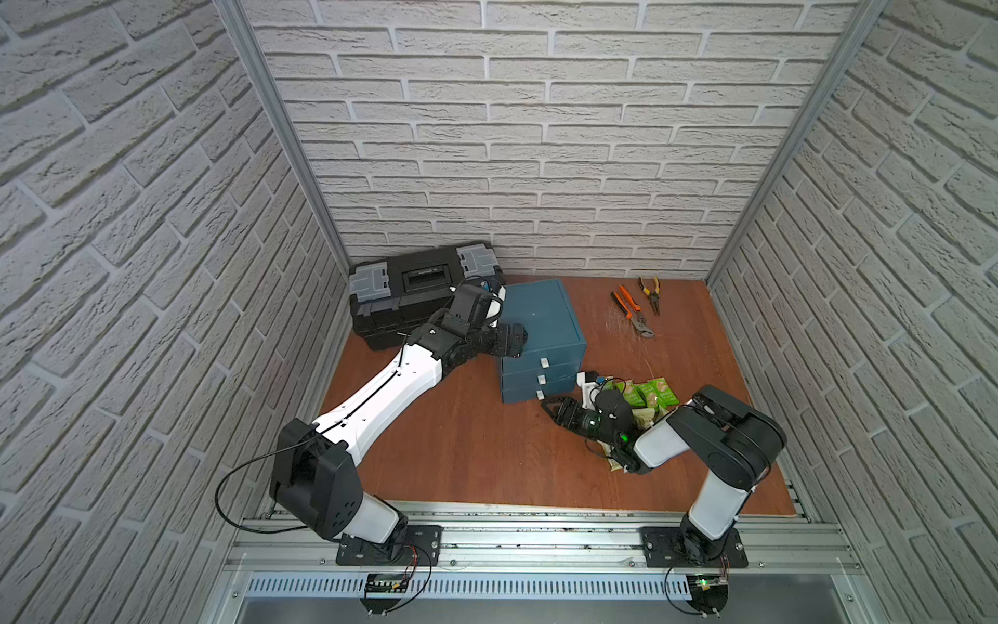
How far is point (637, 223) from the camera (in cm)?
111.3
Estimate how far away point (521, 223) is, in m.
1.114
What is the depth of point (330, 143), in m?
0.928
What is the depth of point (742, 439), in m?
0.496
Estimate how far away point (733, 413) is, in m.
0.530
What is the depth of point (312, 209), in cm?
102.9
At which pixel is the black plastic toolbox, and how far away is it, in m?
(390, 300), 0.942 m
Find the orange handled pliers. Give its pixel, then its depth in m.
(632, 310), 1.149 m
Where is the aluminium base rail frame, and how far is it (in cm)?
(507, 562), 74.4 cm
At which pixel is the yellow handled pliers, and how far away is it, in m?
(654, 301), 1.170 m
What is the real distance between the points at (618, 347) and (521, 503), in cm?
50.0
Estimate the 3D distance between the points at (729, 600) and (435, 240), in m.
1.101
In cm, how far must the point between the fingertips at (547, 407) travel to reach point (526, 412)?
5.6
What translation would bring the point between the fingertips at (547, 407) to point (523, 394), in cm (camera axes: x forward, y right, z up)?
0.1, -5.8, 3.3
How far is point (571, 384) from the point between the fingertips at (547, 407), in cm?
8.7
